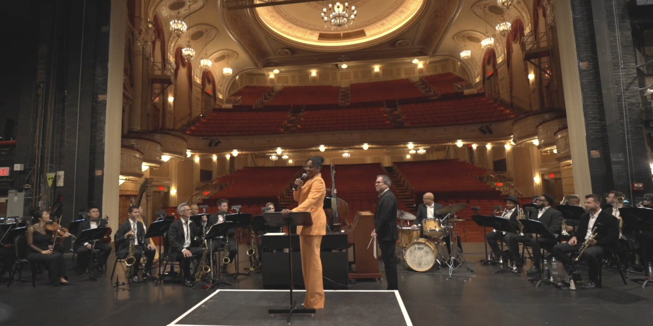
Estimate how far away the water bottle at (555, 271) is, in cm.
485.0
